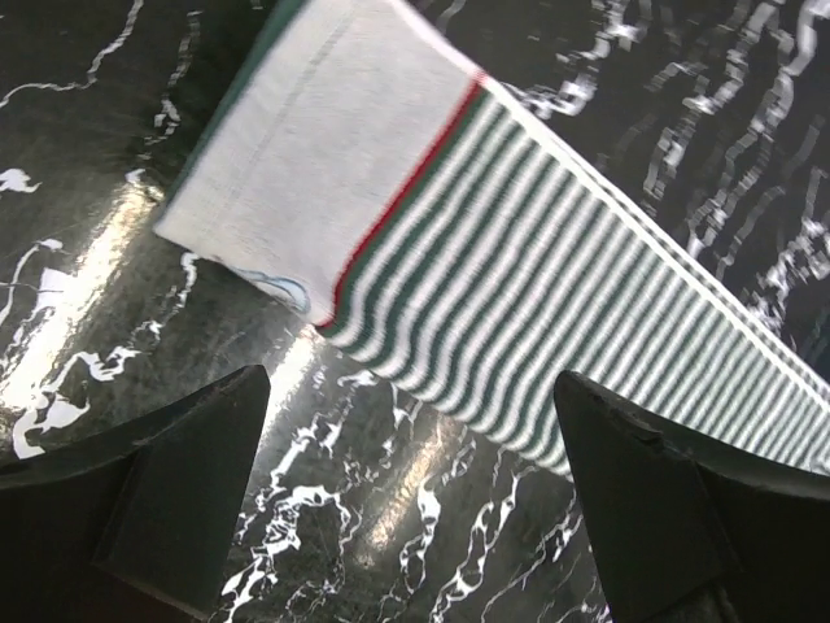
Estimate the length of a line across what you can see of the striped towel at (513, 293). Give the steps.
Actual size ≈ 17.8 cm
Edges: (440, 409), (593, 170)
Size in the image = √((593 − 440)² + (409 − 170)²) = 284 px
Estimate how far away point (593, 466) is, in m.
0.119
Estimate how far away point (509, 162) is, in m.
0.292
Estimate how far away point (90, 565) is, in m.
0.069
